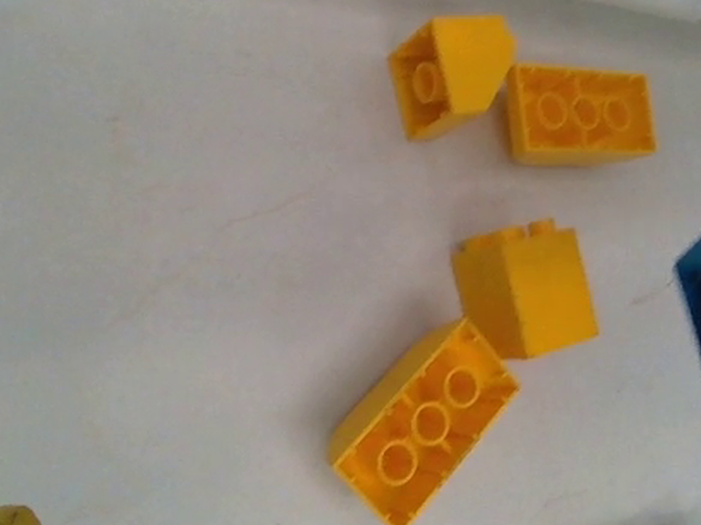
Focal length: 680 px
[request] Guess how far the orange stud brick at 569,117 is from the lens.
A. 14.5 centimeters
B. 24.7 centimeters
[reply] B
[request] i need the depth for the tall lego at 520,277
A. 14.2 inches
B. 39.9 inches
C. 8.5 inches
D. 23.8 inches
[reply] C
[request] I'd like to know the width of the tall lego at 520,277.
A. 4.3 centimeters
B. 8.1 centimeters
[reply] A
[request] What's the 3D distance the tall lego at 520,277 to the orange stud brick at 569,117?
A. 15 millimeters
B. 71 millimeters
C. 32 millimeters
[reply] B
